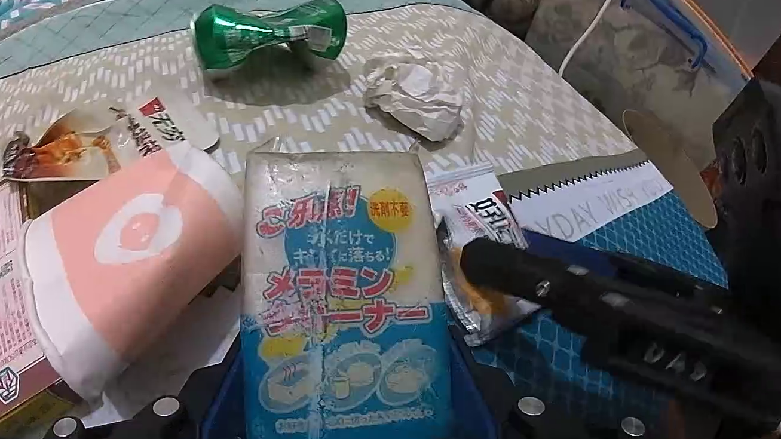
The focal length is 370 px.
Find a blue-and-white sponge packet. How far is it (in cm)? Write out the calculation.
Location: (342, 264)
Edge pixels: (242, 307), (446, 307)
Size in the image = 446 − 242 = 204 px
Actual size ≈ 5.9 cm
Distance from the camera = focal length × actual size ÷ size in the image = 370 × 5.9 ÷ 204 = 10.7 cm
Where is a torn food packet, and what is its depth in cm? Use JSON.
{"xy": [79, 145], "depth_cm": 15.5}
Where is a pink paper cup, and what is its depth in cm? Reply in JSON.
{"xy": [121, 264], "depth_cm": 9.9}
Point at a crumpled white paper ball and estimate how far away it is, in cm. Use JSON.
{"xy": [414, 97], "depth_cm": 21.1}
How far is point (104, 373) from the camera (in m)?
0.09
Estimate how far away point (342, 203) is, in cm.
10.9
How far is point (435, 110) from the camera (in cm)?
21.1
